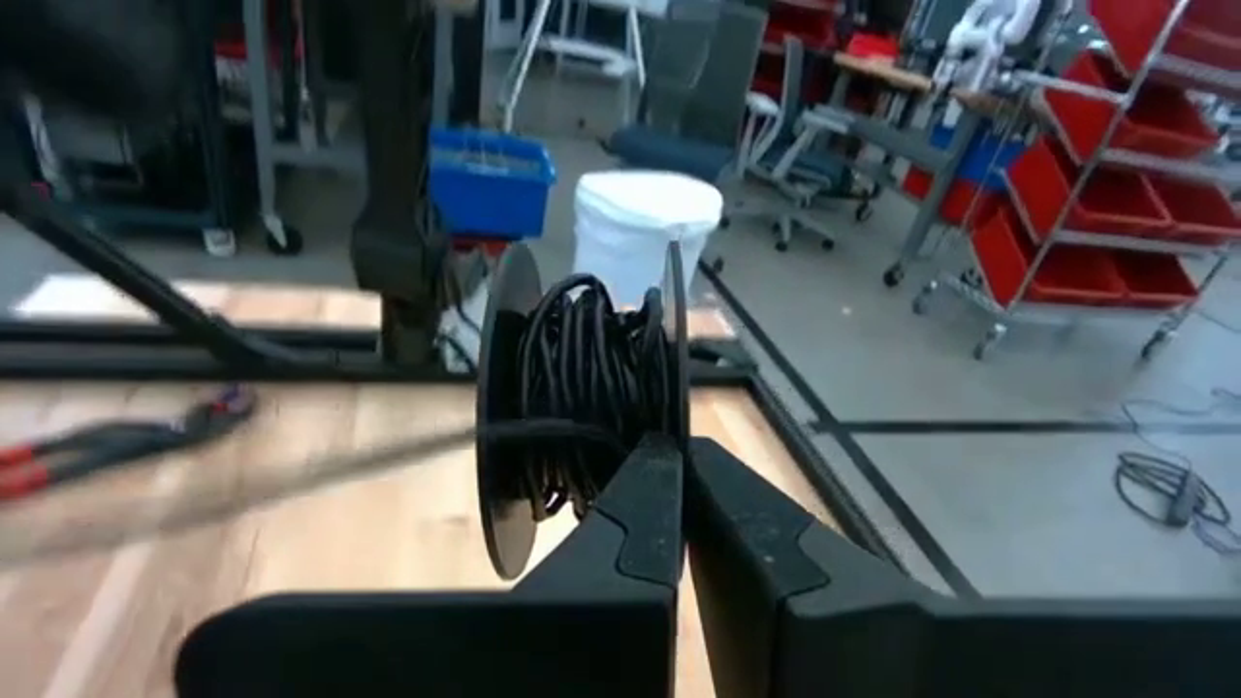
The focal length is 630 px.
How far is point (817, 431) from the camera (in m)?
2.08
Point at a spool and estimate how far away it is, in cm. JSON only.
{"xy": [507, 505], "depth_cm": 11.7}
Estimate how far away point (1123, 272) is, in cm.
294.0
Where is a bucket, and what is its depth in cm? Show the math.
Position in the image: (644, 210)
Endpoints: (576, 239), (706, 239)
Span in pixels = 706 − 576 = 130 px
Physical span ≈ 37.4 cm
Distance = focal length × physical span / span in pixels = 630 × 37.4 / 130 = 181.2 cm
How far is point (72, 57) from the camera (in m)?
0.20
